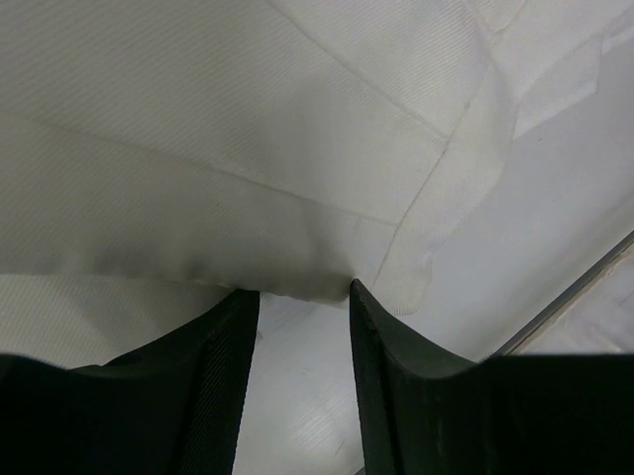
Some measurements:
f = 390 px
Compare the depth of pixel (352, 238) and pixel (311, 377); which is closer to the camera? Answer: pixel (352, 238)
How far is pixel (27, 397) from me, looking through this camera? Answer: 35 mm
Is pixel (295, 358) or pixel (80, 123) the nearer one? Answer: pixel (80, 123)
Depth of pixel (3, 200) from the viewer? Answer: 92 mm
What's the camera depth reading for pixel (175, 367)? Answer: 67 mm
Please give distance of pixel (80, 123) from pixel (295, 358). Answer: 133 mm
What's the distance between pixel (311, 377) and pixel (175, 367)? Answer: 142 mm
